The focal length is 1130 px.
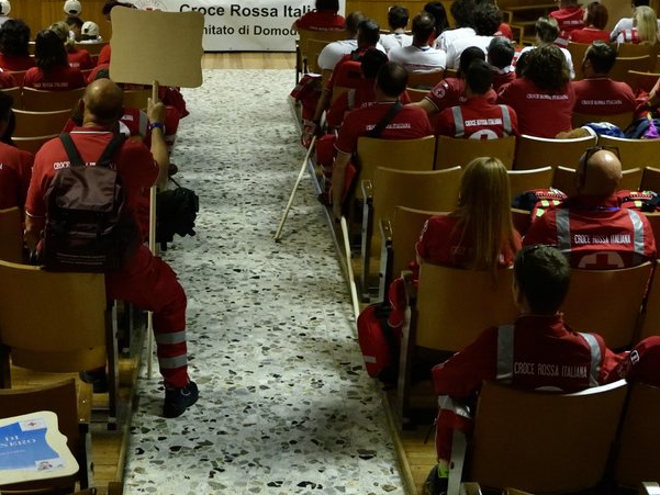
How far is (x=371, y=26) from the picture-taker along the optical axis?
7480mm

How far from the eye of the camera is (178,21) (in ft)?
17.1

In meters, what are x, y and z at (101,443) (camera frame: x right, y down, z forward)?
(-0.85, 0.73, 4.22)

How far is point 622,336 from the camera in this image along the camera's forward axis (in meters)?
4.25

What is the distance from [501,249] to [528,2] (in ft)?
37.3

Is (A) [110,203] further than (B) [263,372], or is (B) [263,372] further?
(B) [263,372]

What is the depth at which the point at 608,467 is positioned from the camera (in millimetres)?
3383

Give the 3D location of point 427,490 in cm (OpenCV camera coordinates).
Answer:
(32, 81, 396)

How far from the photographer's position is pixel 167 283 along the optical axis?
431cm

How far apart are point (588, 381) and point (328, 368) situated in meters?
1.88

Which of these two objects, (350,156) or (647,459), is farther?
(350,156)

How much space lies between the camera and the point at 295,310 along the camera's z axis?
223 inches

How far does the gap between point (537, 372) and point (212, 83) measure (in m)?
8.41

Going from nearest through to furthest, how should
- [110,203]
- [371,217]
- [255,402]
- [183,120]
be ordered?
[110,203]
[255,402]
[371,217]
[183,120]

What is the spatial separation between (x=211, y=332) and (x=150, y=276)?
111 centimetres

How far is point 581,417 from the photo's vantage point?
10.4 feet

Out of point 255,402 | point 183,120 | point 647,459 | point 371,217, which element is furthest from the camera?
point 183,120

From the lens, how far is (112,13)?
515 cm

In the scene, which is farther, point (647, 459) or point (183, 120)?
point (183, 120)

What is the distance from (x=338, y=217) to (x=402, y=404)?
2078mm

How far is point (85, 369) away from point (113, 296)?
31cm

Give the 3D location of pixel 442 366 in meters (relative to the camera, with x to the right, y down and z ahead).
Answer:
(0.32, 0.34, 3.40)

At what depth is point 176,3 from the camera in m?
12.8
